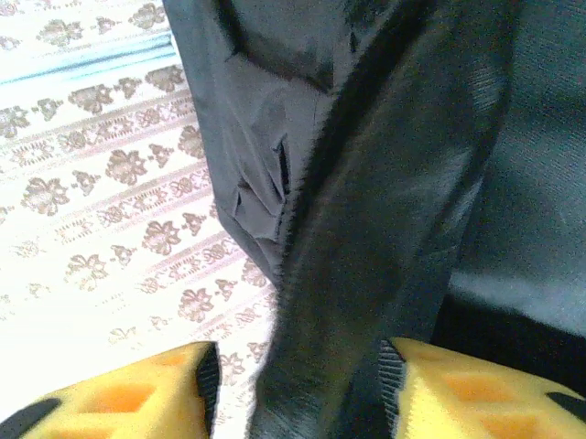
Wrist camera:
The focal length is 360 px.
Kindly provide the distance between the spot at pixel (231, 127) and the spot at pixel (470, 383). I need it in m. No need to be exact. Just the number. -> 0.27
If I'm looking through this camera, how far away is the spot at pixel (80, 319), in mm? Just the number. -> 591
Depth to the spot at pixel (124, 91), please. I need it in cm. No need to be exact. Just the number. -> 65
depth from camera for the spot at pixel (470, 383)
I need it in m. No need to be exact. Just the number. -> 0.07
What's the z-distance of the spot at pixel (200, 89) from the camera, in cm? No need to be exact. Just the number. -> 32
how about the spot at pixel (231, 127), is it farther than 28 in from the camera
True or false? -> false
